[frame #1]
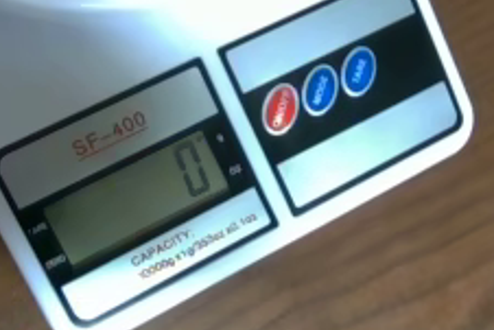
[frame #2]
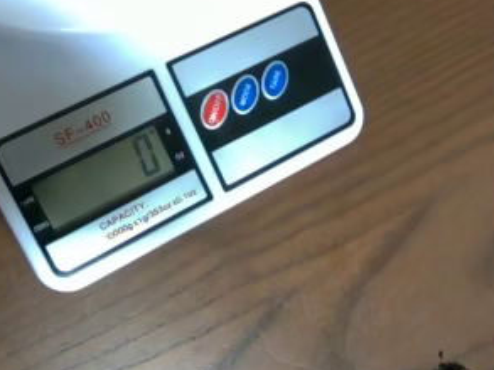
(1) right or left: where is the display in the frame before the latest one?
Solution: left
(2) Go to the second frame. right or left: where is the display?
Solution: left
